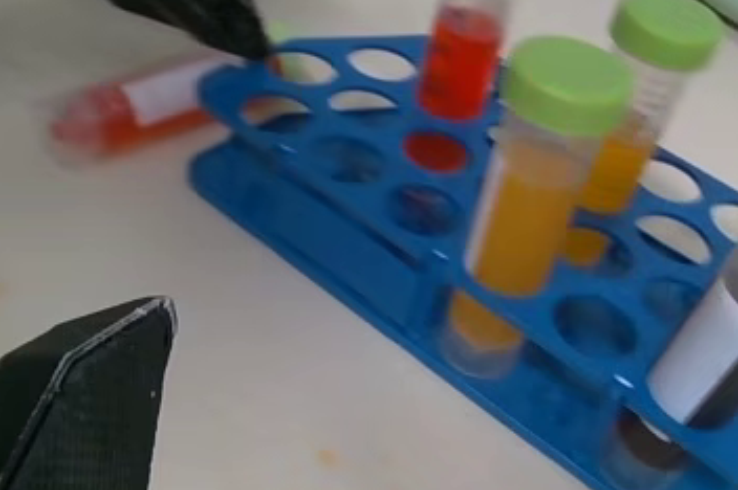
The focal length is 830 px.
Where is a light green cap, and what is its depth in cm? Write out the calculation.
Pixel: (569, 84)
Edges: (507, 66), (626, 106)
Span in pixels = √((626 - 507)² + (106 - 66)²) = 126 px
True span ≈ 3.5 cm
Distance from the camera = focal length · true span / span in pixels = 830 · 3.5 / 126 = 23.1 cm
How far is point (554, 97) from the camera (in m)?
0.224
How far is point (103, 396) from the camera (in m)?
0.077
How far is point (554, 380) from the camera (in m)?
0.289
